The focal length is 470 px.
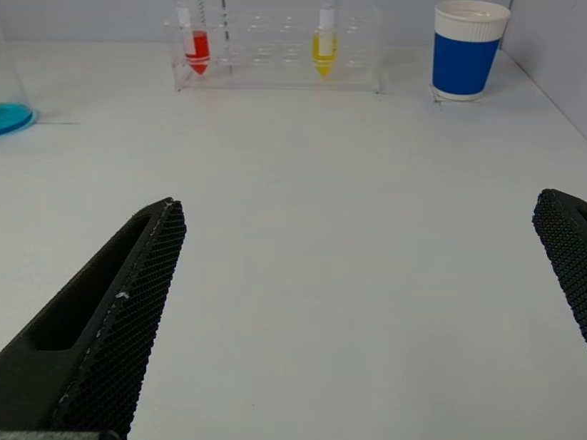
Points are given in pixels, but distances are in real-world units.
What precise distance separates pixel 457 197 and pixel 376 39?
0.325 meters

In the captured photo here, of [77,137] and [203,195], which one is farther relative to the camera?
[77,137]

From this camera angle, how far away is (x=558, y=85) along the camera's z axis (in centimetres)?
49.5

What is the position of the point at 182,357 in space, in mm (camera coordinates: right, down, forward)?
(-59, 74, 253)

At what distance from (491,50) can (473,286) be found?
30.1 centimetres

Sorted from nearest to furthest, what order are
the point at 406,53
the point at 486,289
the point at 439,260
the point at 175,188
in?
the point at 486,289
the point at 439,260
the point at 175,188
the point at 406,53

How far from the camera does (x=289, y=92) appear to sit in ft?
1.758

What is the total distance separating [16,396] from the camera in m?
0.071

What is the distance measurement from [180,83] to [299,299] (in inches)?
14.13

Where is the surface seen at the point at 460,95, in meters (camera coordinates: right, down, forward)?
(0.185, -0.138, 0.504)

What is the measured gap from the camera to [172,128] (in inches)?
18.47

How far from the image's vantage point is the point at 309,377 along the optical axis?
240 millimetres

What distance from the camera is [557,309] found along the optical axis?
268 millimetres

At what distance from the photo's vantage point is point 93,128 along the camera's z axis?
472 millimetres

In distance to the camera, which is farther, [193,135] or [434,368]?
[193,135]

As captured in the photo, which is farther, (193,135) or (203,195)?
(193,135)

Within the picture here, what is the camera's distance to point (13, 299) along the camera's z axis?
29.1 cm

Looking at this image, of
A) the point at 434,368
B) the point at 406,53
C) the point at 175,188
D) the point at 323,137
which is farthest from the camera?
the point at 406,53

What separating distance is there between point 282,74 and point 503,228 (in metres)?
0.324

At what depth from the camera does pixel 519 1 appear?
0.600 metres

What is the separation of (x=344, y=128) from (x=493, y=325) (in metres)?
0.261

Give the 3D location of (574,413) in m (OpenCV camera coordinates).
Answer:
(0.137, 0.095, 0.216)

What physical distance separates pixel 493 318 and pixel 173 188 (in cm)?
25.8
